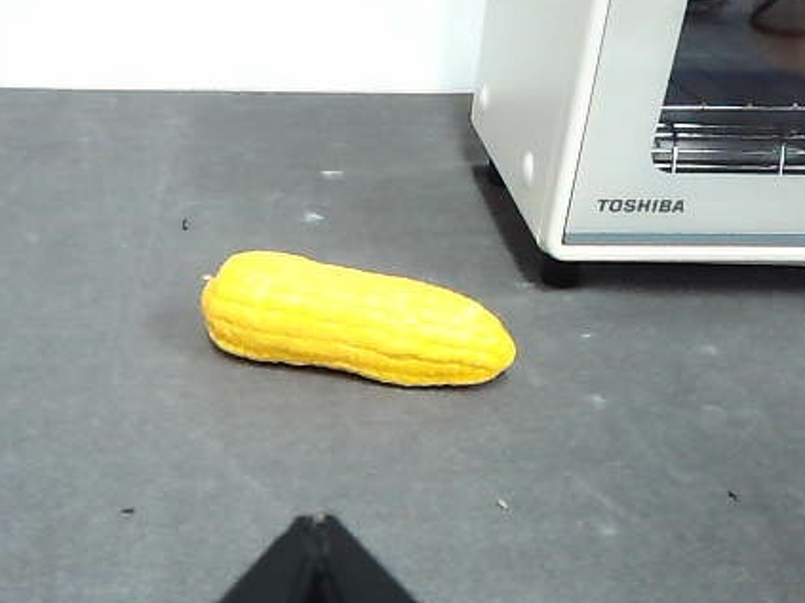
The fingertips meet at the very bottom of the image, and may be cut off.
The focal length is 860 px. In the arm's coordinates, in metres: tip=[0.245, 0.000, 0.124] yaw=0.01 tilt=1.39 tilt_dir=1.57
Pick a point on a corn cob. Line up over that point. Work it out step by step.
Corn cob: at (358, 316)
Spot straight below the gripper: below the image
Error right in the image ≈ 0.020 m
Error up in the image ≈ 0.225 m
Image right, in the arm's axes = (cos(yaw), sin(yaw)) = (cos(0.01), sin(0.01)) = (1.000, 0.010)
Image up, in the arm's axes = (-sin(yaw), cos(yaw)) = (-0.010, 1.000)
Move = error right · image right + error up · image up = 0.020 · (1.000, 0.010) + 0.225 · (-0.010, 1.000) = (0.018, 0.225) m
New position = tip + move = (0.245, 0.000) + (0.018, 0.225) = (0.263, 0.225) m
Length of the move = √(0.018² + 0.225²) = 0.226 m
Lined up before the move (within 0.02 m)? 0.226 ≥ 0.02, so no
